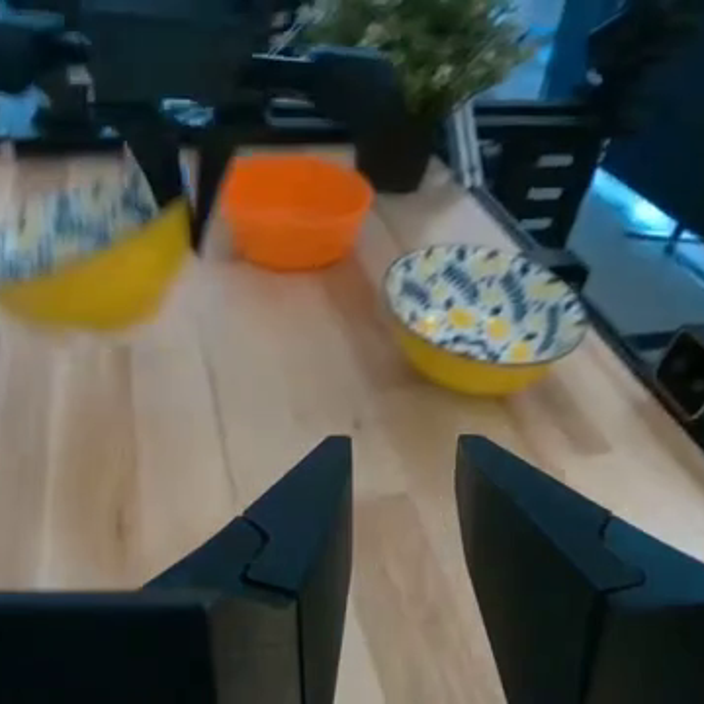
Is the robot's tool lined up with the orange bowl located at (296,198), allowing 0.023 meters of error?
No

If the gripper moves 0.9 meters in the direction it points, is it still short of the orange bowl, or not?
No

